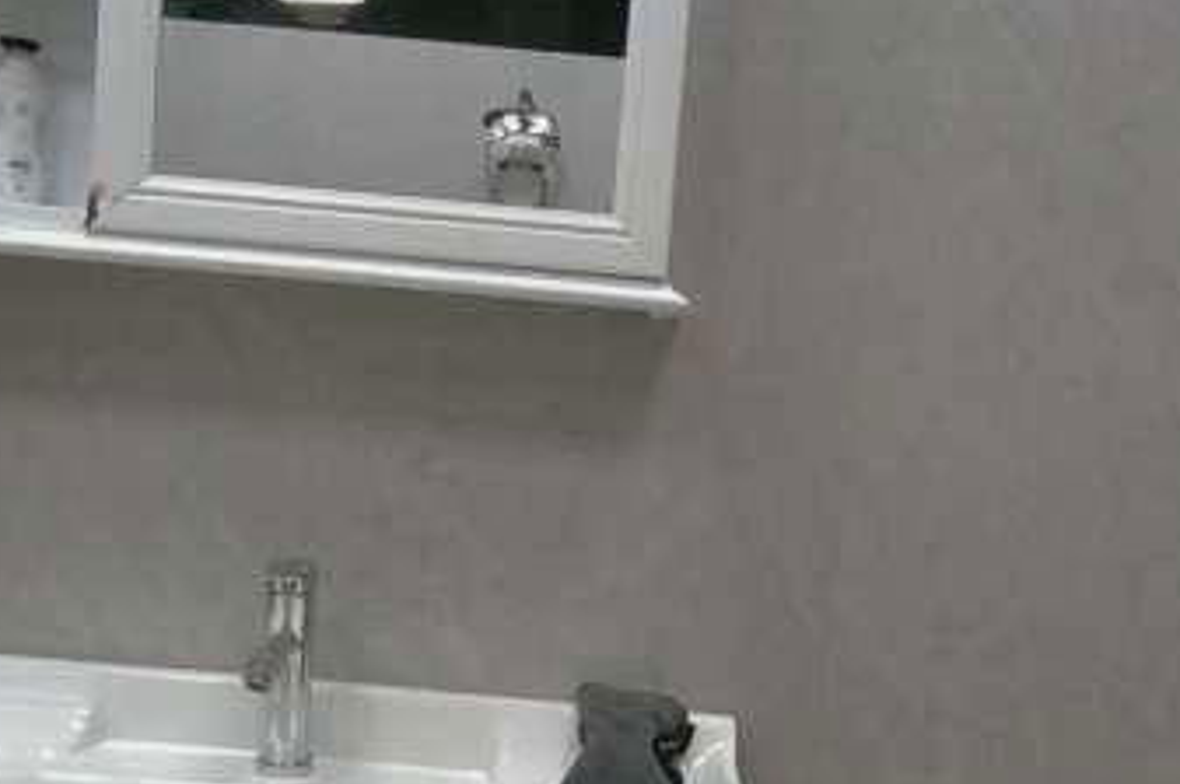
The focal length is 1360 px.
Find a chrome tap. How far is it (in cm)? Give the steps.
Pixel: (278, 680)
Edges: (274, 772), (282, 562)
Size in the image = √((282 - 274)² + (772 - 562)²) = 210 px
Physical size ≈ 19.0 cm
Distance = focal length · physical size / size in the image = 1360 · 19.0 / 210 = 123.0 cm
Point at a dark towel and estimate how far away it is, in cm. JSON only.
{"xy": [621, 778], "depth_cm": 114.4}
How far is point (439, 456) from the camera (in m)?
1.24
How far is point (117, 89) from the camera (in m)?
1.09
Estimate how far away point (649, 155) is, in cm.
110.3
